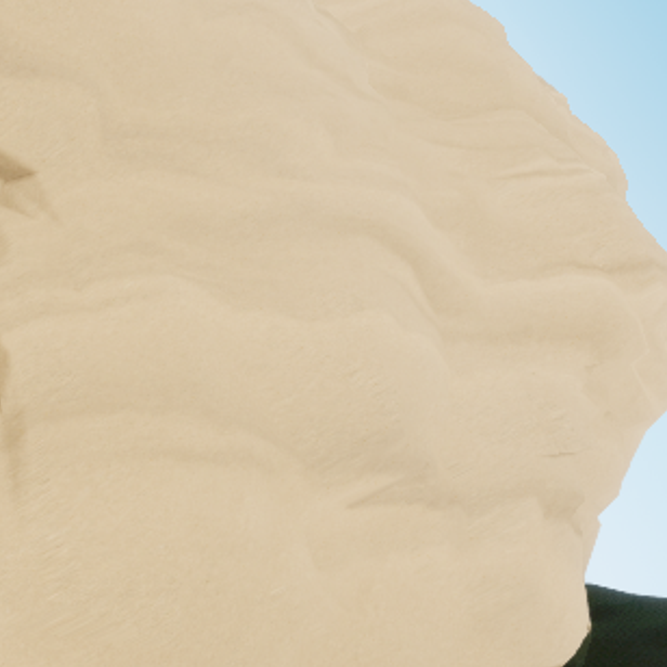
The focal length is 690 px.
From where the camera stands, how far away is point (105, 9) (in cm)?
655

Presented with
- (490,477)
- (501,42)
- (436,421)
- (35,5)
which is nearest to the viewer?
(35,5)

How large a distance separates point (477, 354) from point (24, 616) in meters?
5.35

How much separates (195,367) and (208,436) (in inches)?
24.6

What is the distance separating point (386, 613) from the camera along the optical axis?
7.41 metres

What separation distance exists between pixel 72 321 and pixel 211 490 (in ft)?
6.41

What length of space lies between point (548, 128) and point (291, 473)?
737 cm

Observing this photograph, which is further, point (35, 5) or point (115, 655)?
point (35, 5)

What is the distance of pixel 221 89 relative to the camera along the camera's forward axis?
738cm

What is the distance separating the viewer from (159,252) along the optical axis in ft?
21.7

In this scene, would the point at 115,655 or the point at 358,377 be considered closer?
the point at 115,655

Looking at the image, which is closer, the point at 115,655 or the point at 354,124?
the point at 115,655

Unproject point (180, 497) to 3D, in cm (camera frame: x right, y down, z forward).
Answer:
(-131, 136, 583)

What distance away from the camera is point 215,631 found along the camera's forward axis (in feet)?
19.7

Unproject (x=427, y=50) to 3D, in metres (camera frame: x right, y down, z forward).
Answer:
(1.34, -4.23, 10.44)

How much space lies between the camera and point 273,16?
810 centimetres

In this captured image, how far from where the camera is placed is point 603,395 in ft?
30.3

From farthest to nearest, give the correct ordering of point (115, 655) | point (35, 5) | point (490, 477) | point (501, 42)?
1. point (501, 42)
2. point (490, 477)
3. point (35, 5)
4. point (115, 655)

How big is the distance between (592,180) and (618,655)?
7.26 meters

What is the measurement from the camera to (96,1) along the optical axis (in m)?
6.46

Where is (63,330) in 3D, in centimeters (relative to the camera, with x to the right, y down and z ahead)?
(-245, -3, 598)

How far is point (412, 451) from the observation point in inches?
284

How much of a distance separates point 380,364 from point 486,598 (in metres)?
2.92
